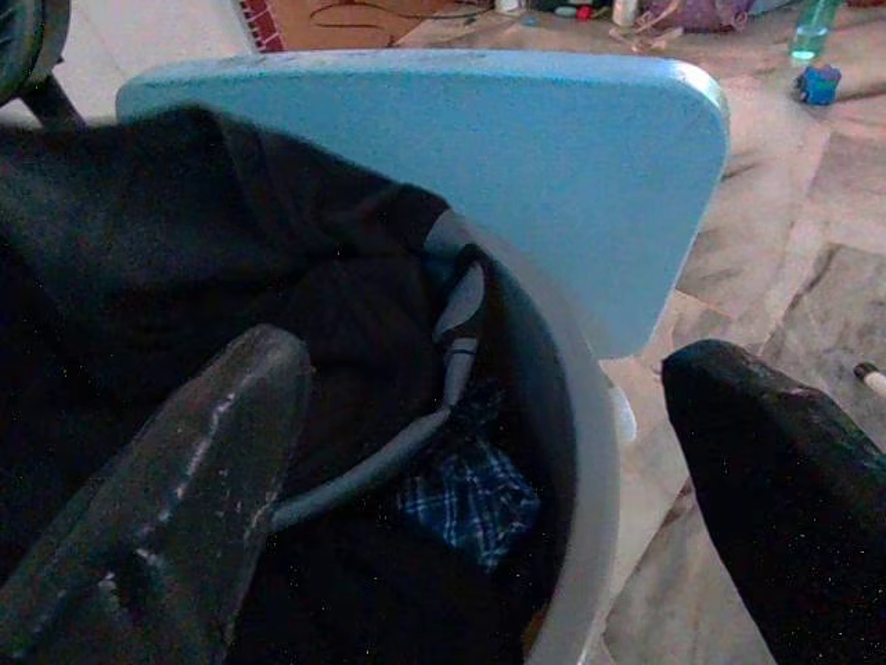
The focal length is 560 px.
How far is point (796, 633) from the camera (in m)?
0.07
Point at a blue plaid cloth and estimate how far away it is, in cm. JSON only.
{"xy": [468, 498], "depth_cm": 25.2}
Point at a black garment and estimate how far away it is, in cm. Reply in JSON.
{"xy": [789, 478], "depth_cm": 7.0}
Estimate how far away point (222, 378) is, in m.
0.08
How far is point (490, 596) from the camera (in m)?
0.21
